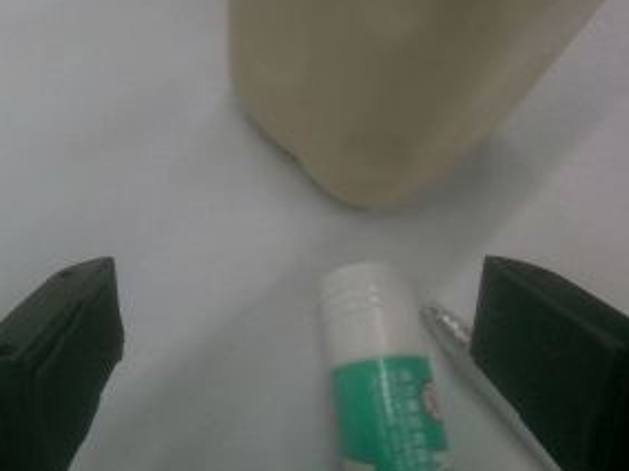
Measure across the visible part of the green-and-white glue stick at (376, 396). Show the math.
Real span ≈ 2.4 cm
Edges: (336, 404), (434, 386)
Span in pixels = sqrt((434 - 336)^2 + (404 - 386)^2) = 100 px
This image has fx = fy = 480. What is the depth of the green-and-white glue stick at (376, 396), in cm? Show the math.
Depth = focal length * real span / span in pixels = 480 * 2.4 / 100 = 11.5 cm
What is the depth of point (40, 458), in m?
0.066
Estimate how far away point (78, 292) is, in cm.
8.4
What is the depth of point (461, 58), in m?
0.098
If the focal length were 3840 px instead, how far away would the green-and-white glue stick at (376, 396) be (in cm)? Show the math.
Depth = focal length * real span / span in pixels = 3840 * 2.4 / 100 = 92.2 cm
